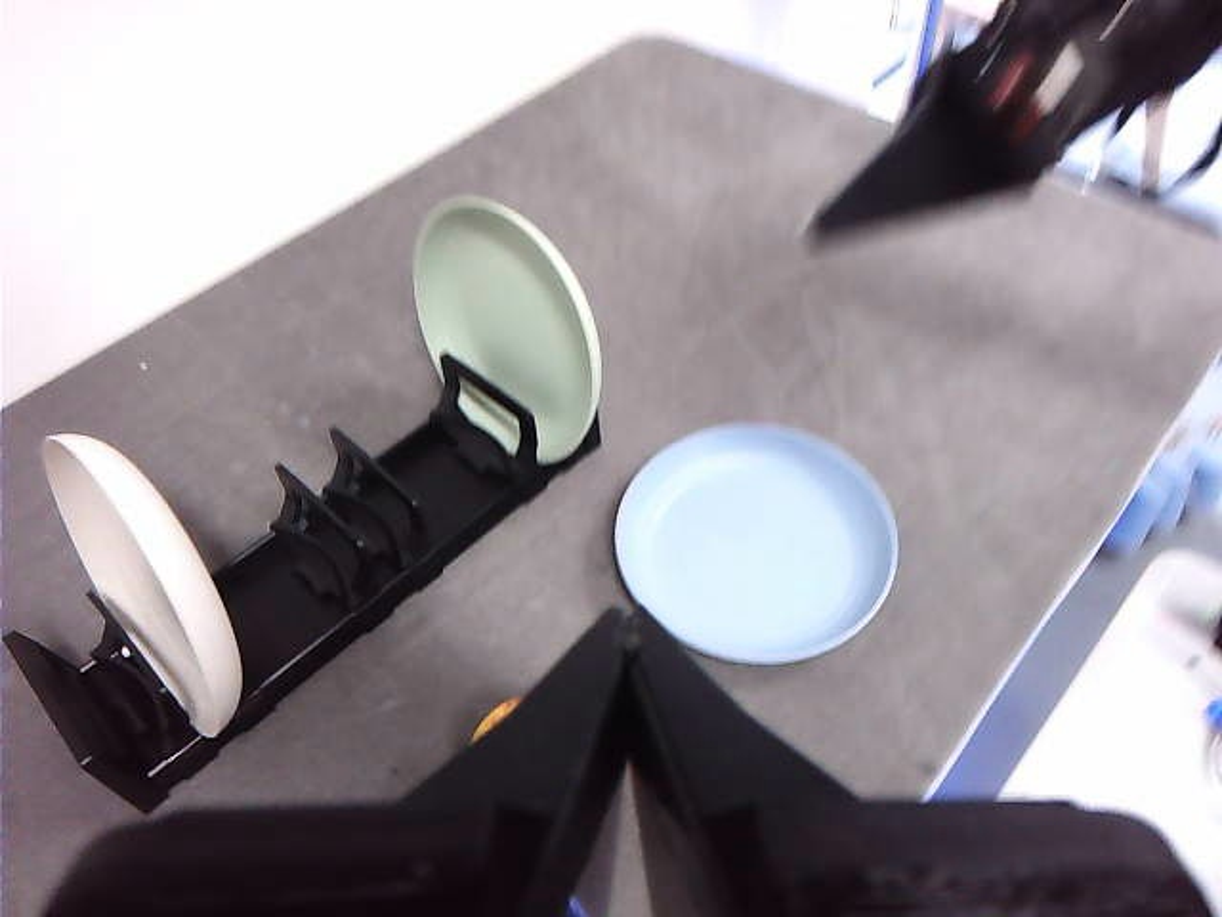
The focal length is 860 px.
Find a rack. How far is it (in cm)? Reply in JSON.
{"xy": [350, 549], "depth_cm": 63.6}
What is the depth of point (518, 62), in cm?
101.1
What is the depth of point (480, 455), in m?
0.682
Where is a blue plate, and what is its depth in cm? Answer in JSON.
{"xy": [757, 539], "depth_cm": 63.5}
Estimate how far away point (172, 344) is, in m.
0.810
